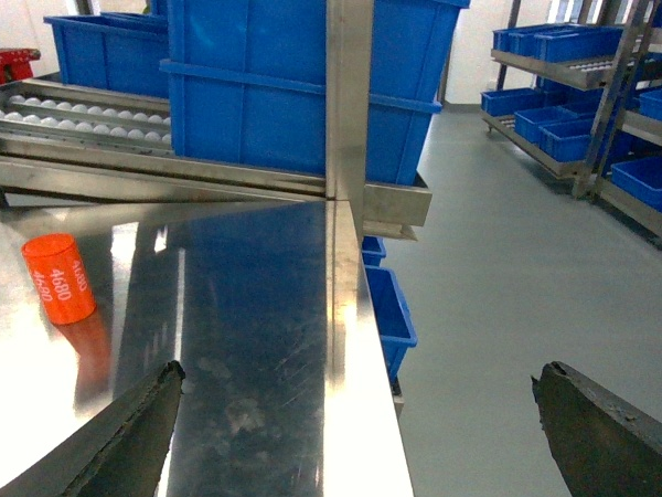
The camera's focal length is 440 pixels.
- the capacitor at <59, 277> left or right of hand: left
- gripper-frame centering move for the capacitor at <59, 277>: 267mm to the left, 149mm down
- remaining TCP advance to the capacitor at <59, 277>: 292mm
